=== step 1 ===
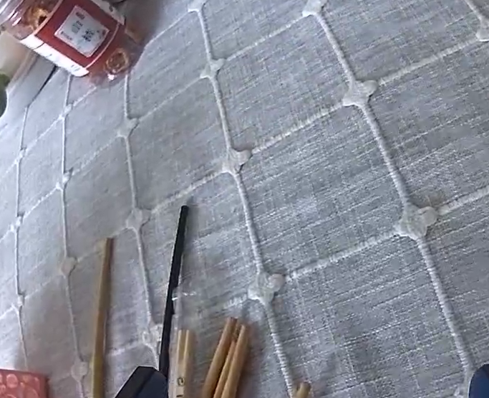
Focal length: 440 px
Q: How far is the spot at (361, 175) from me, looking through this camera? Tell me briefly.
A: Around 18.5 cm.
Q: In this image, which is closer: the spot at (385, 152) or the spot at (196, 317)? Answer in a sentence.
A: The spot at (385, 152) is nearer.
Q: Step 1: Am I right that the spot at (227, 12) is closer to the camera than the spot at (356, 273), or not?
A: No
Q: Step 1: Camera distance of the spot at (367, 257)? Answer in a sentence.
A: It's about 17.2 cm away.
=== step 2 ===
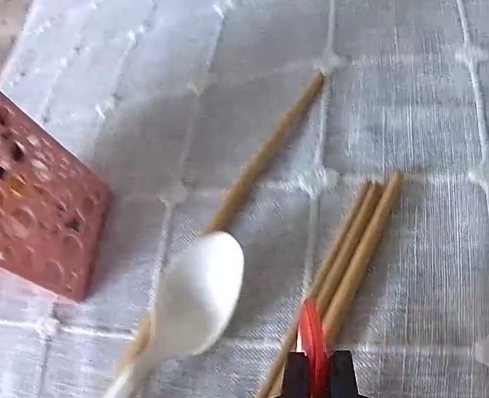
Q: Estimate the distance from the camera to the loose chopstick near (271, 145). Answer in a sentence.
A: The loose chopstick near (271, 145) sits about 20.3 cm away.
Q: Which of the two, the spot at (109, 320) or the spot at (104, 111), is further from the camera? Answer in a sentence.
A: That would be the spot at (104, 111).
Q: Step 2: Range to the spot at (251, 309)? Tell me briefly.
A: Looks like 17.2 cm.
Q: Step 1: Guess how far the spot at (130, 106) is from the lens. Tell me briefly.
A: Estimated at 29.9 cm.
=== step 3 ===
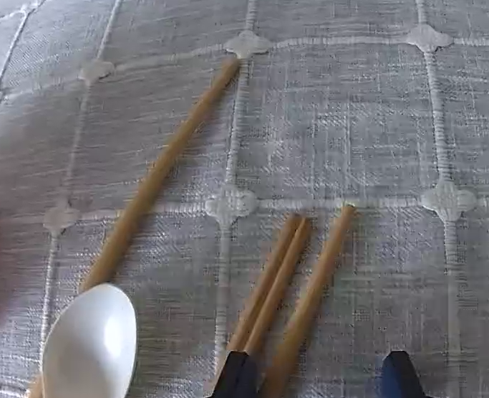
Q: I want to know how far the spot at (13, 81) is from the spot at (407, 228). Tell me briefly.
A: Close to 20.9 cm.
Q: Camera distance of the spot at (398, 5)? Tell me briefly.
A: Somewhere near 16.3 cm.
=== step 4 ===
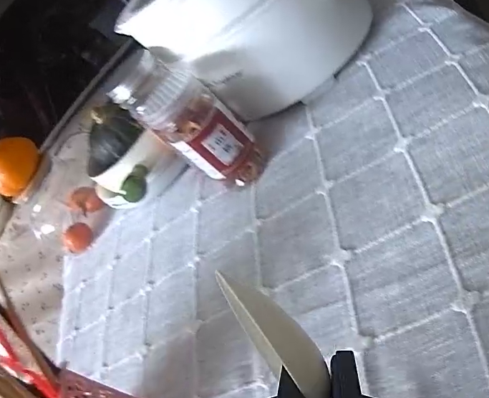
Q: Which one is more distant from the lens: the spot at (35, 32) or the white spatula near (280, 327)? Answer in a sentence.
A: The farther one is the spot at (35, 32).
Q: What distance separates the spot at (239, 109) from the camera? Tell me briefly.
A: Close to 44.6 cm.
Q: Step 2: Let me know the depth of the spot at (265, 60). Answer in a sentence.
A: Its depth is about 23.6 cm.
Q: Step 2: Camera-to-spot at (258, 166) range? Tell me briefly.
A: Roughly 20.1 cm.
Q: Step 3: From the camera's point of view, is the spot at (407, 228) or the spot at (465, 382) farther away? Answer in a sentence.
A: The spot at (407, 228) sits farther back.
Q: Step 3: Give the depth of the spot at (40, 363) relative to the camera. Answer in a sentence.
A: Its depth is about 14.7 cm.
